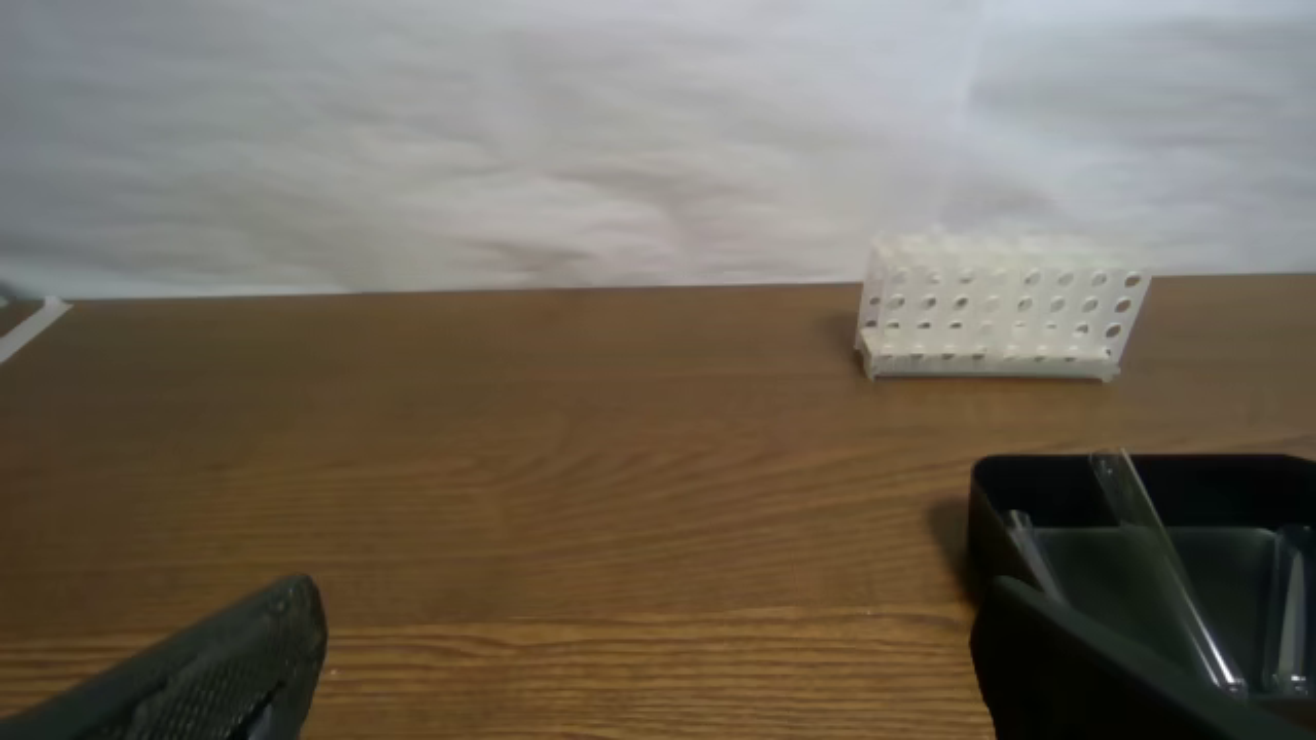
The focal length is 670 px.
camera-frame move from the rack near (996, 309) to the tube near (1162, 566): 0.010 m right, 0.139 m down and 0.137 m back
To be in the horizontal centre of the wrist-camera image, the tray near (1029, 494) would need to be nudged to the left.
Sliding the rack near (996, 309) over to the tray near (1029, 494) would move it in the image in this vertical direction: down.
